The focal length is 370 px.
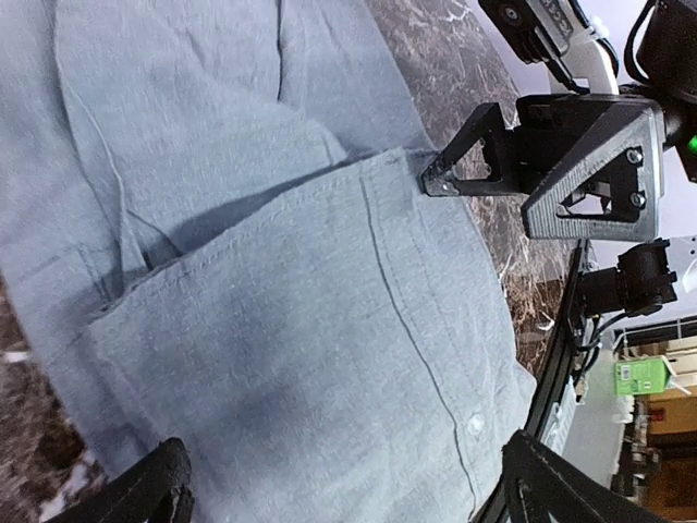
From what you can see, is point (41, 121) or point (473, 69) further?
point (473, 69)

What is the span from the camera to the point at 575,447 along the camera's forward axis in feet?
1.25

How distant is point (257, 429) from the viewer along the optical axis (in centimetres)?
12.4

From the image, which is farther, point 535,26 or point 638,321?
point 638,321

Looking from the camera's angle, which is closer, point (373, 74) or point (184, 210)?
point (184, 210)

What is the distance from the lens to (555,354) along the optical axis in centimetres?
36.7

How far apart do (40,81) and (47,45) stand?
19 millimetres

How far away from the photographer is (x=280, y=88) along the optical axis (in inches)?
7.26

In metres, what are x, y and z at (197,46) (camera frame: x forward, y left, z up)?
(0.151, 0.068, 0.105)

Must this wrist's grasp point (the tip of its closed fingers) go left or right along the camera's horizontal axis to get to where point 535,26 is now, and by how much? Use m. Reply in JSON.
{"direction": "right", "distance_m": 0.099}

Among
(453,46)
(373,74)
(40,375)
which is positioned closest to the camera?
(40,375)

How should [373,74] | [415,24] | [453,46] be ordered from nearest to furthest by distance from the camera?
1. [373,74]
2. [415,24]
3. [453,46]

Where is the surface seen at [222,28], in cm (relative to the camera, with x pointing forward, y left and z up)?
(16.5, 6.2, 12.4)

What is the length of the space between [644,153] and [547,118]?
9.0 centimetres

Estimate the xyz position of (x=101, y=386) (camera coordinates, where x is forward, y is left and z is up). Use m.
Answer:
(0.102, 0.079, -0.041)

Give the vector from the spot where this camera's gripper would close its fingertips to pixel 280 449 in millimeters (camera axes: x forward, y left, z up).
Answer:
(35, 24, -16)

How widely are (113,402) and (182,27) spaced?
0.545ft

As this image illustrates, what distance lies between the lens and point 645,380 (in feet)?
1.83

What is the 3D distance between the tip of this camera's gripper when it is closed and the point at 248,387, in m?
0.05

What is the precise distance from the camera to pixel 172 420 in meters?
0.11

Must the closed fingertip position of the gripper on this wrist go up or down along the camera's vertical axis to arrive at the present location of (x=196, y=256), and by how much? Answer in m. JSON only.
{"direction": "up", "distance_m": 0.056}

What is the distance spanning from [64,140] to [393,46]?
26.2 centimetres

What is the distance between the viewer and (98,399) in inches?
3.99

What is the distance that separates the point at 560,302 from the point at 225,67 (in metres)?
0.44

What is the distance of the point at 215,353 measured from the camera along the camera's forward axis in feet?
0.40

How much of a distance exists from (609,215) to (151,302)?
0.623 ft

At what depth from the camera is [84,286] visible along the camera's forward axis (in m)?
0.11
